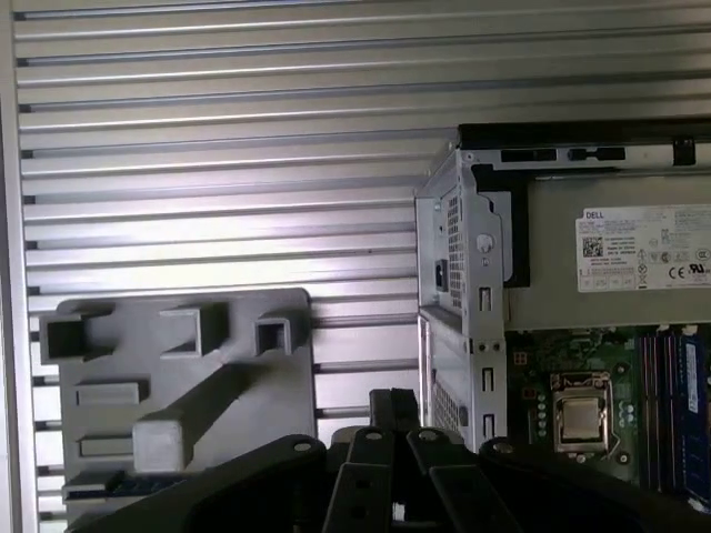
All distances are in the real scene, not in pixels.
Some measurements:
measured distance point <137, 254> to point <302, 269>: 14.5 centimeters
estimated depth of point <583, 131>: 21.1 centimeters
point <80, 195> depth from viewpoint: 38.0 centimeters
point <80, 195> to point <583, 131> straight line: 38.9 centimeters
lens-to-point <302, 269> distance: 37.7 centimeters
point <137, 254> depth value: 37.9 centimeters
